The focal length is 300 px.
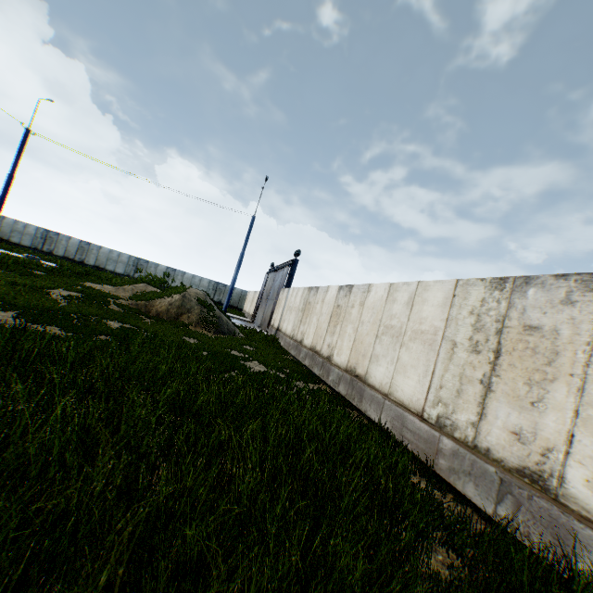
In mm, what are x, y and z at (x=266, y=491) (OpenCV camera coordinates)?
(-299, 1937, 2945)

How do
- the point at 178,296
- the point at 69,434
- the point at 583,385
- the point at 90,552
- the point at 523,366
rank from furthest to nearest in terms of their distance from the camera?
the point at 178,296
the point at 523,366
the point at 583,385
the point at 69,434
the point at 90,552

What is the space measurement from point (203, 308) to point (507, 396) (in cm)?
1360

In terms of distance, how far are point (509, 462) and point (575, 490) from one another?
798 mm

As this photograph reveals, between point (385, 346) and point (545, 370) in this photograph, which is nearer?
point (545, 370)

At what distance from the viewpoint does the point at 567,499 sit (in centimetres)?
353

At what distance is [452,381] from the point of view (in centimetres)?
556

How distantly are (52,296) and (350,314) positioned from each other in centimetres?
1007

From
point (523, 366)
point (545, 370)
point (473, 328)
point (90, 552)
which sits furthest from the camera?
point (473, 328)

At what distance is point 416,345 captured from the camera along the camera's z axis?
677cm

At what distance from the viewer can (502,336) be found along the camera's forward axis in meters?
4.90

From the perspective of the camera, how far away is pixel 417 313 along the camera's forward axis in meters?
7.07

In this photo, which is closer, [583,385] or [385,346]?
[583,385]

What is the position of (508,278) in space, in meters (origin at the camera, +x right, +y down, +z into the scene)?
(3.66, -0.31, 5.12)

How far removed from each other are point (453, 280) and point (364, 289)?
3.79 meters

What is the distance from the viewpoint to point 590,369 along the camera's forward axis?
12.1 feet

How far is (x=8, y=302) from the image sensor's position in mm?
7898

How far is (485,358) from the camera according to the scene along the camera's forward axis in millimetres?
5066

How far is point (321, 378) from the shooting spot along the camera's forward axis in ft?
35.8

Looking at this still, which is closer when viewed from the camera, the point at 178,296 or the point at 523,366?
the point at 523,366

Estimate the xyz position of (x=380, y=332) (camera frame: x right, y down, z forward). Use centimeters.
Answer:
(235, 100, 830)

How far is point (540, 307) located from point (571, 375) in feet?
3.51

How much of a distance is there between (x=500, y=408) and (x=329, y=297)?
27.8 ft
